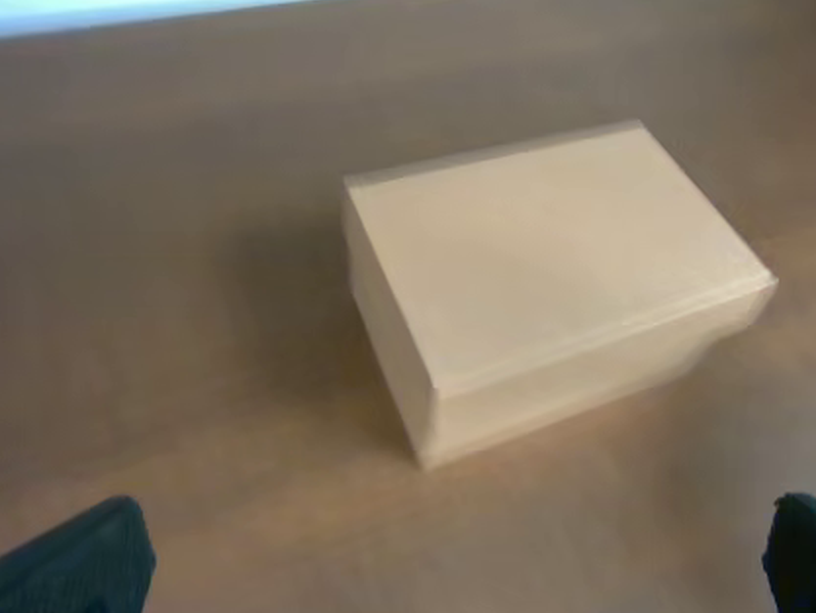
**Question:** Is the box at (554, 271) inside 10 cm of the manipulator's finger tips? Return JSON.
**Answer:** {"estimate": false}

